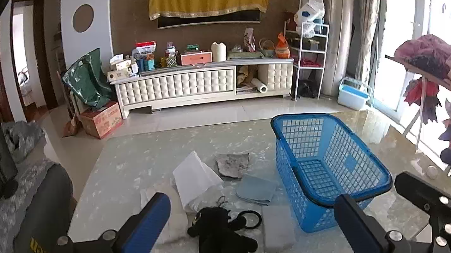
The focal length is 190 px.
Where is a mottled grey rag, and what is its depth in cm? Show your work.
Position in the image: (234, 165)
Opposite edges: (215, 165), (247, 165)
Apparent size = 247 - 215 = 32 px
Actual size ≈ 8.1 cm
Depth = focal length · actual size / apparent size = 190 · 8.1 / 32 = 48.1 cm
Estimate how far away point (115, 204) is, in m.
0.346
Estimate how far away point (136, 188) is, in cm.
39.7
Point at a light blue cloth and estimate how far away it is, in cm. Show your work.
Position in the image: (256, 192)
Opposite edges: (236, 184), (274, 195)
Apparent size = √((274 - 236)² + (195 - 184)²) = 40 px
Actual size ≈ 8.6 cm
Depth = focal length · actual size / apparent size = 190 · 8.6 / 40 = 40.9 cm
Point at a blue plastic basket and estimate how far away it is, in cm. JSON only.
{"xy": [330, 172], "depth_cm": 45.2}
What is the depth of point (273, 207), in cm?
36.1
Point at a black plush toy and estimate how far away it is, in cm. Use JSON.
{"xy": [226, 238], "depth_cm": 27.4}
